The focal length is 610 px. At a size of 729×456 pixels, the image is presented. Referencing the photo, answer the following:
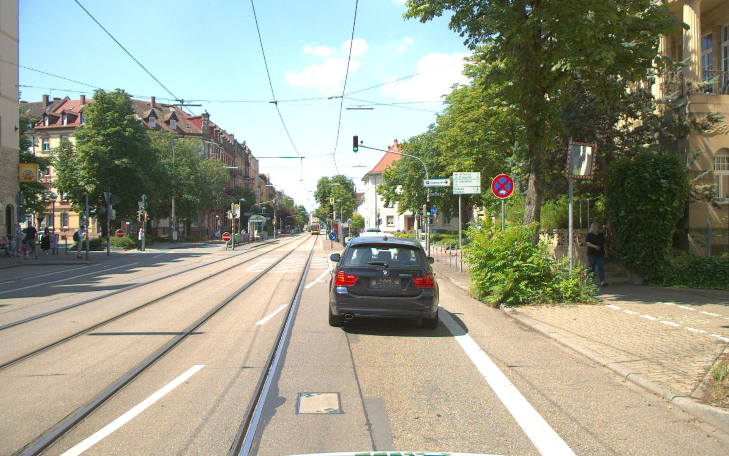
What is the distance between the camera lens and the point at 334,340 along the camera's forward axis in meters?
8.55

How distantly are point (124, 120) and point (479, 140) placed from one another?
31.2 meters

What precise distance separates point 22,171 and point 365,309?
3424cm

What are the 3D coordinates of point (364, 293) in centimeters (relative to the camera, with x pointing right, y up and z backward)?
(-8, -97, -896)

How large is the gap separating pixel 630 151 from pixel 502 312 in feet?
30.1

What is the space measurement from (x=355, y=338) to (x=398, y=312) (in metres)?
0.71

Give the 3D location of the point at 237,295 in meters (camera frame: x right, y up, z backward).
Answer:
(-3.13, -1.60, -14.48)

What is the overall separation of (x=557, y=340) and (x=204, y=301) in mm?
7579

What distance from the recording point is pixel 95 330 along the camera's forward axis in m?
9.50

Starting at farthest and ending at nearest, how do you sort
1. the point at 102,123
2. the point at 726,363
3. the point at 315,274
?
1. the point at 102,123
2. the point at 315,274
3. the point at 726,363

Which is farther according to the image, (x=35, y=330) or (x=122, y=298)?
(x=122, y=298)

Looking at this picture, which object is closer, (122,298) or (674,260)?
(122,298)

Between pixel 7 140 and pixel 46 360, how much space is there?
3289 centimetres

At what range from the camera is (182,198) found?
6904 cm

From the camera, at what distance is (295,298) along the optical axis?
14.0m

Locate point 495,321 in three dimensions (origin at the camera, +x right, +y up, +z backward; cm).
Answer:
(225, -167, -1102)

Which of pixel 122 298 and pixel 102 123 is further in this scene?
pixel 102 123

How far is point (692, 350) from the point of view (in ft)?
25.9

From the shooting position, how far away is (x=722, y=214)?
20646 mm

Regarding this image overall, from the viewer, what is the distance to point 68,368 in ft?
22.1

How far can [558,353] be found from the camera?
801 centimetres

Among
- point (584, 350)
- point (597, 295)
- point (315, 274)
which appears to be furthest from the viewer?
point (315, 274)

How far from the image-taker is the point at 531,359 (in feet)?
25.3
